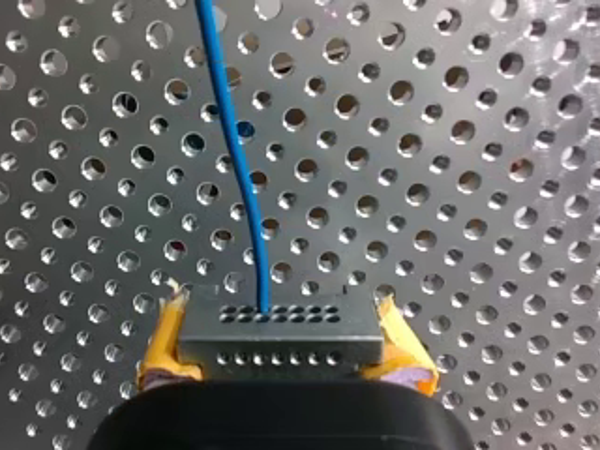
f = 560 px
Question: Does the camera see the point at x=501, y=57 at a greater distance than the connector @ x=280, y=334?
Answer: yes

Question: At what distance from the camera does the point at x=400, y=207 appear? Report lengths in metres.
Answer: 0.228 metres

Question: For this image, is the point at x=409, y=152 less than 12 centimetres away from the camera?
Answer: no

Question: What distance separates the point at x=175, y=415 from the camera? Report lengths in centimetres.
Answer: 7.6 centimetres

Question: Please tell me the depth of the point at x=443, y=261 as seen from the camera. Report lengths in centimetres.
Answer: 23.7 centimetres

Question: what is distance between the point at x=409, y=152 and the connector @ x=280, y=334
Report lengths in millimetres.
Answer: 129 millimetres

